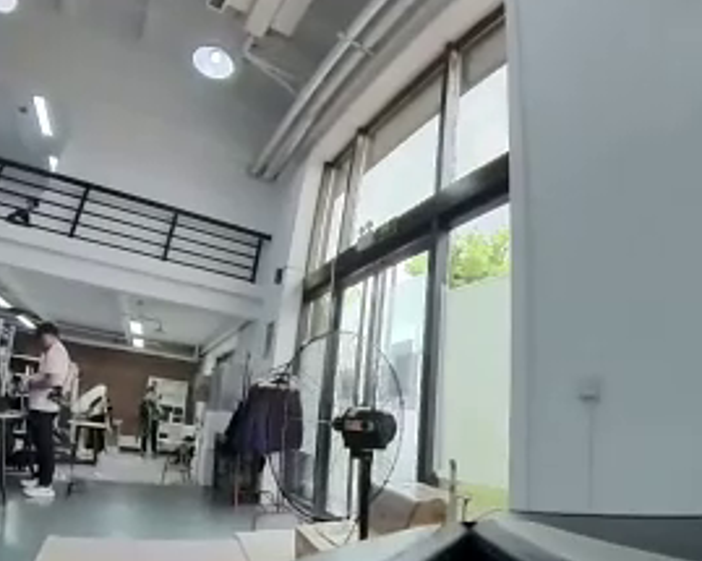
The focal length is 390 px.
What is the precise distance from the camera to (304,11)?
14.290ft

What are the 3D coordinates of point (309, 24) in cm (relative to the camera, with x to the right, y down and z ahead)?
(-64.2, -316.0, 469.4)

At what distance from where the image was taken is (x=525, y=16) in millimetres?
2238

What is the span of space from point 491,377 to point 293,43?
4887mm

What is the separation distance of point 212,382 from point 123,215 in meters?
2.70

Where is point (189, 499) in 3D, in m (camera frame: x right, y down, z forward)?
(-2.001, 2.461, 4.270)

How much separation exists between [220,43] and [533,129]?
5.28m

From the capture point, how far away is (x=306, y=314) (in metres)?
5.17

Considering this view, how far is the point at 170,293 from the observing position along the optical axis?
565.2 cm

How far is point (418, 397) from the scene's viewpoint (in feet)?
8.71

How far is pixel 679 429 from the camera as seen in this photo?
90.8 cm

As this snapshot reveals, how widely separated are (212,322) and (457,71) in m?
5.32

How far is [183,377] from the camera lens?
23.569 ft

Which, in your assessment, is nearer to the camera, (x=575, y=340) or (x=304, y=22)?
(x=575, y=340)

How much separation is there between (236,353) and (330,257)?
2763mm

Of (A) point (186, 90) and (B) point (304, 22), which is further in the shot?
(A) point (186, 90)

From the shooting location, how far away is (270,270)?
5.99 m

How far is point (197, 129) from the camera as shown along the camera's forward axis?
634.9cm

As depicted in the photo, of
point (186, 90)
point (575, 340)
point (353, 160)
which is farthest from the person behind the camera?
point (186, 90)

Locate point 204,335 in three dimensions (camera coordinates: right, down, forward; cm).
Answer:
(-261.9, 92.8, 714.7)

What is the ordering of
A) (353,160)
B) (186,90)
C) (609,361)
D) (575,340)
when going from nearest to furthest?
1. (609,361)
2. (575,340)
3. (353,160)
4. (186,90)

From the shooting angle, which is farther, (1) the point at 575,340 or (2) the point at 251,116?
(2) the point at 251,116

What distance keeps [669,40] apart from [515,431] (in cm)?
188.9
